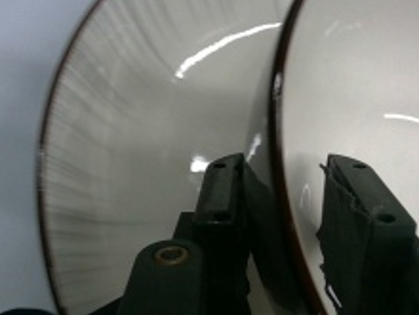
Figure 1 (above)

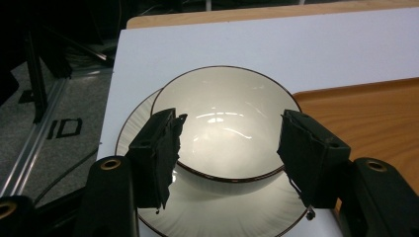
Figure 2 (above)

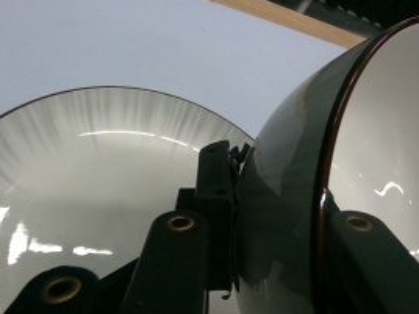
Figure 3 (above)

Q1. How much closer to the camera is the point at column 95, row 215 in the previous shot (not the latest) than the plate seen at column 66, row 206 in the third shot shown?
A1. 11.9 cm

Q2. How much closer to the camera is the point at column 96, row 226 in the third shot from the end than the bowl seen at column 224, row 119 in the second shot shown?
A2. 12.7 cm

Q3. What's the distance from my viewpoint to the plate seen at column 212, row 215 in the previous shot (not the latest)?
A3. 17.6 cm

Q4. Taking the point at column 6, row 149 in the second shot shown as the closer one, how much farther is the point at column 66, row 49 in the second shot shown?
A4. 33.2 cm

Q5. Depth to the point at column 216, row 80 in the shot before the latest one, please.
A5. 20.5 cm

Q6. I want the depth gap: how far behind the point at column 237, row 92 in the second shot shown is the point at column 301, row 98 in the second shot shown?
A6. 5.7 cm

